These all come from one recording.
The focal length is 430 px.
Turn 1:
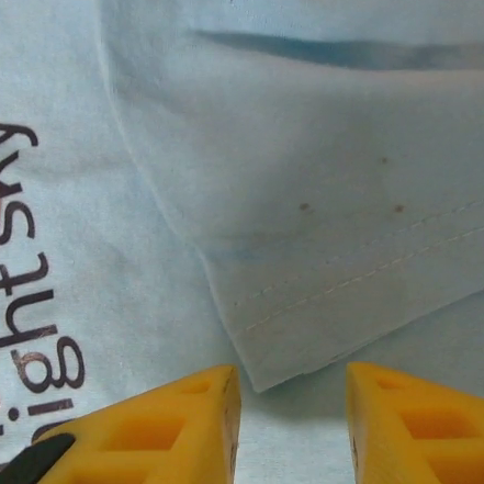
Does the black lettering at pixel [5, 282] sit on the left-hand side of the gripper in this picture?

Yes

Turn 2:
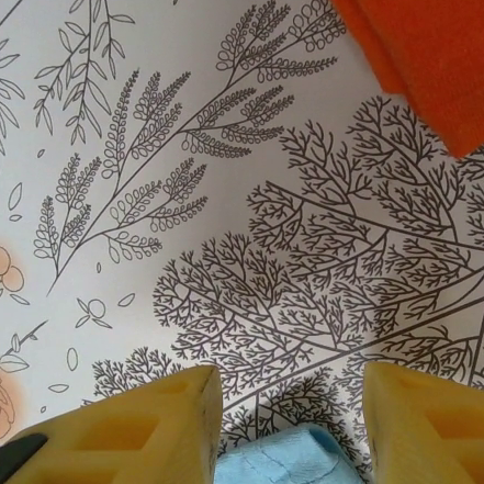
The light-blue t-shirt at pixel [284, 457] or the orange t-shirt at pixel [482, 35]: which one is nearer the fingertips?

light-blue t-shirt

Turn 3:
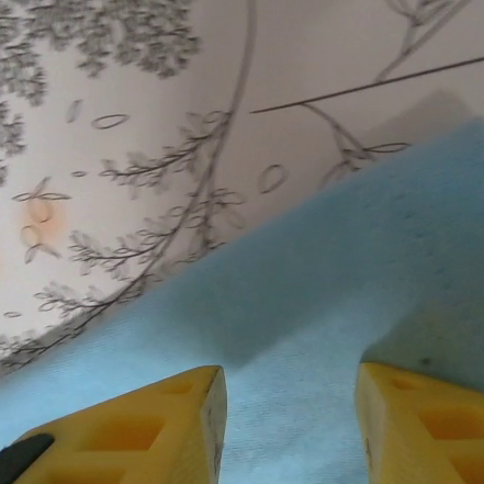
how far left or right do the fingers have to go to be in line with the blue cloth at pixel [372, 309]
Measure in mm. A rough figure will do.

16 right

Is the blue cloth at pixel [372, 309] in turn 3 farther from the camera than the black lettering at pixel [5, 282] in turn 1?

No

